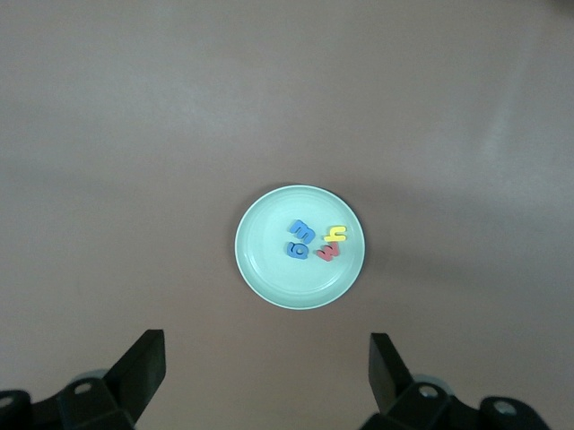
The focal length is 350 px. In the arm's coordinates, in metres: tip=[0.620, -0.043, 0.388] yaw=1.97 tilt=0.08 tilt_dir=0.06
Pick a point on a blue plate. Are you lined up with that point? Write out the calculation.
Blue plate: pixel (291, 281)
Where the gripper would land: (290, 217)
Offset right in the image ≈ 0.001 m
Offset up in the image ≈ -0.109 m
Image right, in the arm's axes = (cos(yaw), sin(yaw)) = (cos(1.97), sin(1.97)) = (-0.389, 0.921)
Image up, in the arm's axes = (-sin(yaw), cos(yaw)) = (-0.921, -0.389)
Move = offset right · image right + offset up · image up = 0.001 · (-0.389, 0.921) + (-0.109) · (-0.921, -0.389) = (0.100, 0.043) m
Goal = tip + move = (0.620, -0.043) + (0.100, 0.043) = (0.720, 0.000) m
Distance to move = √(0.100² + 0.043²) = 0.109 m
Lined up (within 0.02 m)? 0.109 ≥ 0.02, so no
